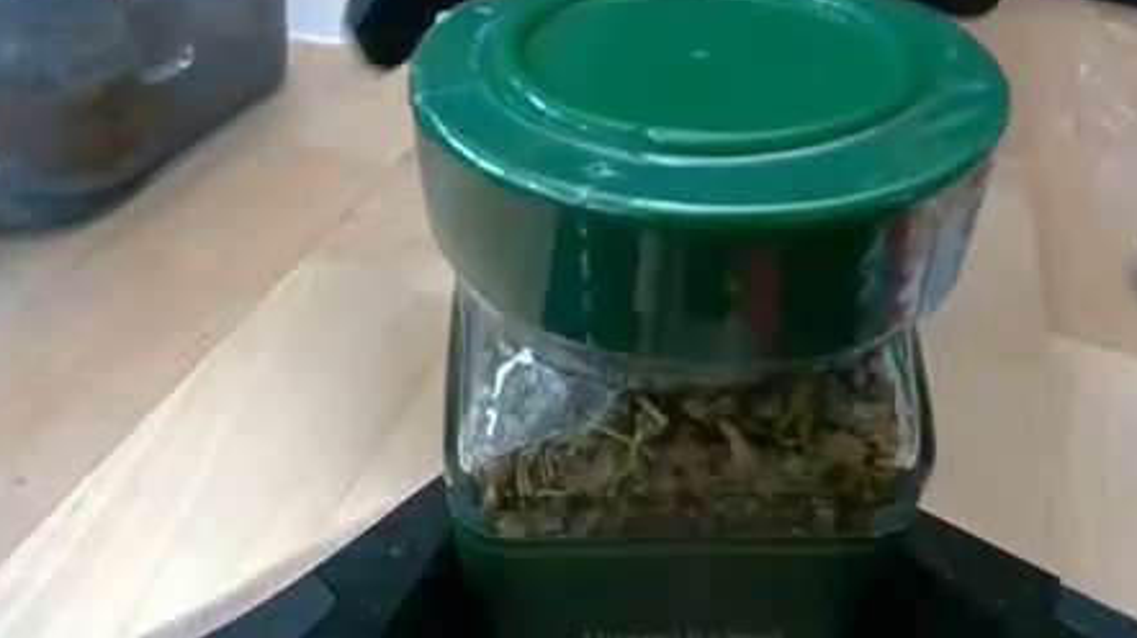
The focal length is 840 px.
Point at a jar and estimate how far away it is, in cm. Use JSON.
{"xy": [713, 127], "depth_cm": 5.7}
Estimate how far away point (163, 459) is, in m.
0.144
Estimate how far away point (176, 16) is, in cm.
23.0
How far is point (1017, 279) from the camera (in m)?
0.207
